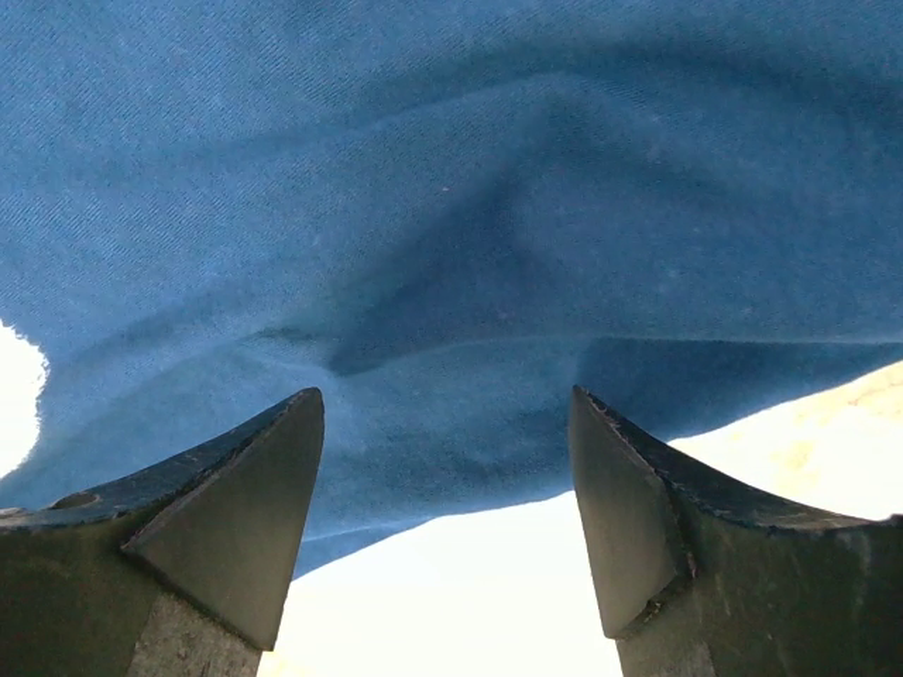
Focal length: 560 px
What is the projected distance from the fingertips to the navy cloth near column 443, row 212 along the approach direction (cm)? Roughly is fine. approximately 2 centimetres
Determine whether the gripper is lined up with the navy cloth to a tolerance of 2 centimetres. Yes or no? no
